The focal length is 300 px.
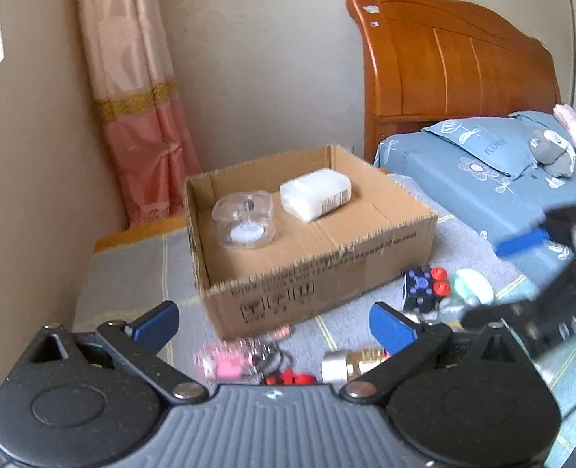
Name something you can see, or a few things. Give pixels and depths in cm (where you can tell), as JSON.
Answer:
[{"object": "wooden headboard", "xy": [454, 68], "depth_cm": 97.5}, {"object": "grey plush toy", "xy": [553, 154]}, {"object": "open cardboard box", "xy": [371, 202], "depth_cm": 41.1}, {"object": "clear plastic container", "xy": [244, 219]}, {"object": "white plastic bottle", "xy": [315, 193], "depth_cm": 39.1}, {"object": "red toy", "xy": [289, 376], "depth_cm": 21.7}]

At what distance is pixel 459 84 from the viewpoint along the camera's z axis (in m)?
1.01

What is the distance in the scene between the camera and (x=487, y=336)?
3.05 inches

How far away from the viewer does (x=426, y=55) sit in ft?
3.05

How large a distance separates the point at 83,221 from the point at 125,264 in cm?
23.6

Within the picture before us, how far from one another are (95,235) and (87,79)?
426 millimetres

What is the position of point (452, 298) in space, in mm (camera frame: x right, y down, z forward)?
(173, 67, 269)

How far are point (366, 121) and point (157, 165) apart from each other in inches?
31.51

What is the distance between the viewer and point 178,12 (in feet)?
2.45

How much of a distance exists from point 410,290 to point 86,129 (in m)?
0.74

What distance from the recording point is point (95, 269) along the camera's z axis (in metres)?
0.37

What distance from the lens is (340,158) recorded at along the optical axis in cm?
46.7

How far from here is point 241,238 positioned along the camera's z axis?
1.180 ft

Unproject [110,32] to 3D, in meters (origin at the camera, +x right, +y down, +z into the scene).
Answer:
(-0.405, -0.471, 0.466)

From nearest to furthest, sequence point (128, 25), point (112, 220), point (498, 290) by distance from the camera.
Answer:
point (498, 290), point (128, 25), point (112, 220)

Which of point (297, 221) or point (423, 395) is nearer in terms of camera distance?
point (423, 395)

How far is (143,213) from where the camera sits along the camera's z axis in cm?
75.7

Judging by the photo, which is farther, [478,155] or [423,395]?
[478,155]
